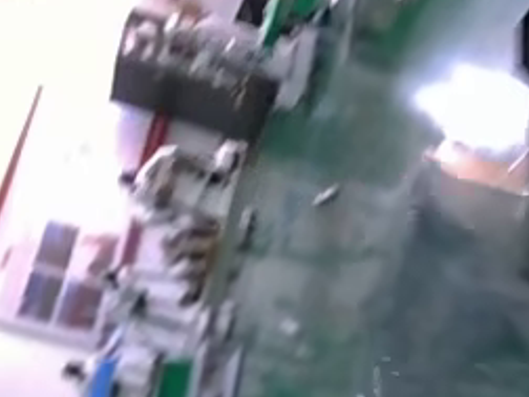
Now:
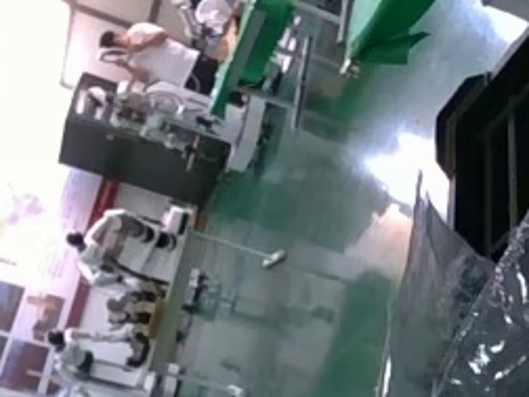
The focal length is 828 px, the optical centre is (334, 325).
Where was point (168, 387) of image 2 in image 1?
[222, 325]
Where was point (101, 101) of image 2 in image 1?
[151, 38]
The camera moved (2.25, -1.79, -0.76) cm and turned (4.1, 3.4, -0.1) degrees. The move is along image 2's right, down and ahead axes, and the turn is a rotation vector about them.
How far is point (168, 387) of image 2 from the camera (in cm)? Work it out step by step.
In image 1: (222, 325)
Lens distortion: small
Without the rotation = (222, 325) rotated by (-4.1, -3.4, 0.1) degrees = (171, 384)
Parallax in x = 171 - 168 = 3 px, too small to triangulate
Depth ≈ 673.3 cm
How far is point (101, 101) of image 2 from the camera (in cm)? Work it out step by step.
In image 1: (151, 38)
Lens distortion: small
Without the rotation = (151, 38) rotated by (-4.1, -3.4, 0.1) degrees = (104, 99)
Parallax in x = 104 - 101 = 3 px, too small to triangulate
Depth ≈ 738.0 cm
